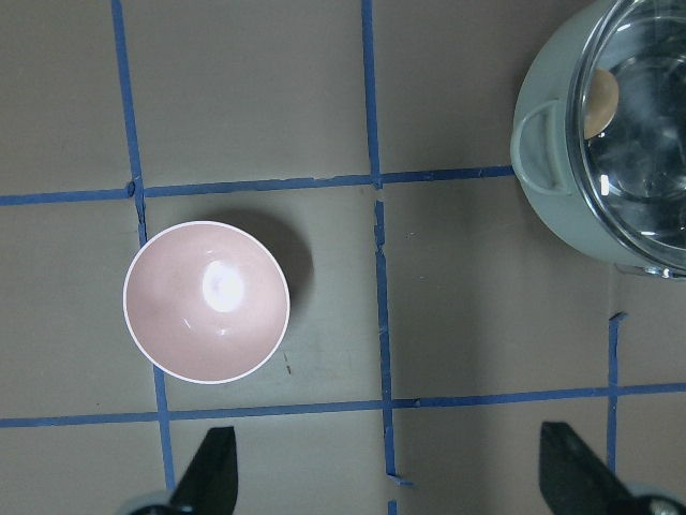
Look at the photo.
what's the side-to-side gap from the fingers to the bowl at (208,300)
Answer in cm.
Probably 15.3 cm left.
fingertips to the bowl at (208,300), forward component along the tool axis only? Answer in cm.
Estimated 34.4 cm.
